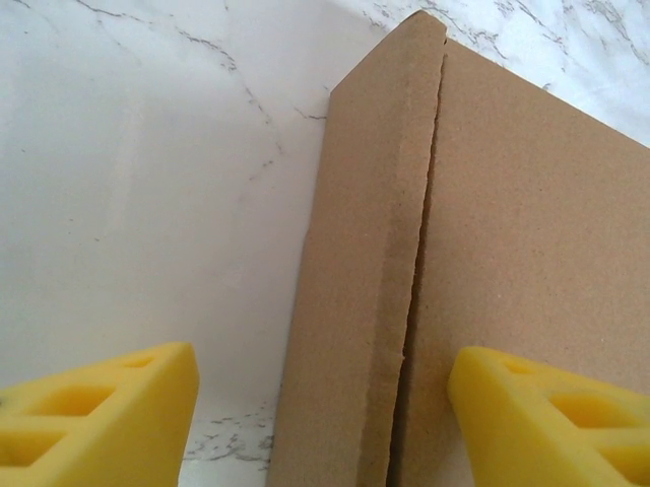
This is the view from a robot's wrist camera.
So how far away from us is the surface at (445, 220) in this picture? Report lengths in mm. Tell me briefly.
Looking through the camera, the surface at (445, 220) is about 103 mm away.
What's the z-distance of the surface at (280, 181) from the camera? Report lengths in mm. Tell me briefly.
The depth of the surface at (280, 181) is 129 mm.
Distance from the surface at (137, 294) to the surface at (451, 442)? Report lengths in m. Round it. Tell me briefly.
Taking depth into account, the surface at (451, 442) and the surface at (137, 294) are 0.09 m apart.
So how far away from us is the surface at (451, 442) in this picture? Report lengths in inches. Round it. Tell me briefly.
The range from the camera to the surface at (451, 442) is 4 in.
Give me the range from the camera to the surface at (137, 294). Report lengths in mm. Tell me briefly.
The depth of the surface at (137, 294) is 108 mm.
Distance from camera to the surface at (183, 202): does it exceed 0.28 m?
no
